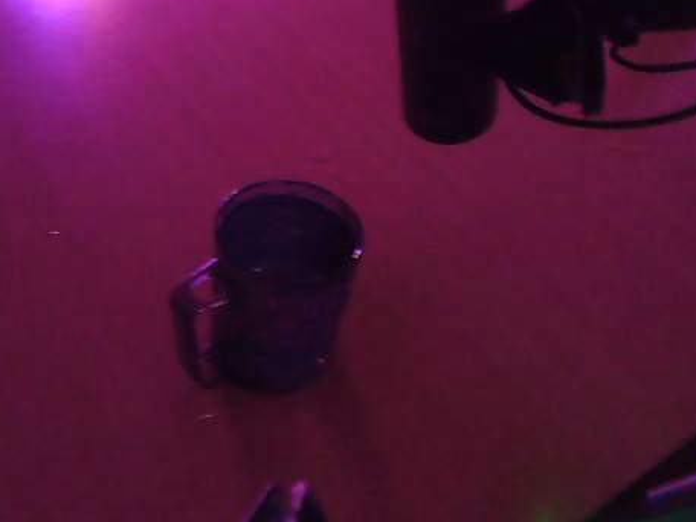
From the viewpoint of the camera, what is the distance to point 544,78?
0.370 m

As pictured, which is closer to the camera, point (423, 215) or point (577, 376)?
point (577, 376)

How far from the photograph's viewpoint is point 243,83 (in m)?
0.626

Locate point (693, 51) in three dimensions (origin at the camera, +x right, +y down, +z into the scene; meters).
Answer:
(0.413, -0.251, 0.820)

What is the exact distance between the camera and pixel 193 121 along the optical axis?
576 millimetres

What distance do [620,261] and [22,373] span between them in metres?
0.424

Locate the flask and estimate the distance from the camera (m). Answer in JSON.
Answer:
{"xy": [452, 2], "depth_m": 0.366}

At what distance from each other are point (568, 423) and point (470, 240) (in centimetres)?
15.9

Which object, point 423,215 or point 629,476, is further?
point 423,215

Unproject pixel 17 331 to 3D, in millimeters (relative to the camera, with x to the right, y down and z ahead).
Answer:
(-193, 41, 409)

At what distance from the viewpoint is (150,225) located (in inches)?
19.13

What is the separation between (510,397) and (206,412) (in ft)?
0.604

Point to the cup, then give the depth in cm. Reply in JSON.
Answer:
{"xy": [280, 284], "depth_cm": 33.8}

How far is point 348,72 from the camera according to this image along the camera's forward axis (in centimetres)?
66.8

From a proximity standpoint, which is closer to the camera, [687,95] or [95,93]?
[95,93]

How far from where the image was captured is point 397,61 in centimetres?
69.8

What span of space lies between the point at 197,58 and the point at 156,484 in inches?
16.39

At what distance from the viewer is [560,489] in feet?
1.297

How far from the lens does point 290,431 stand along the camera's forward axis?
0.393m
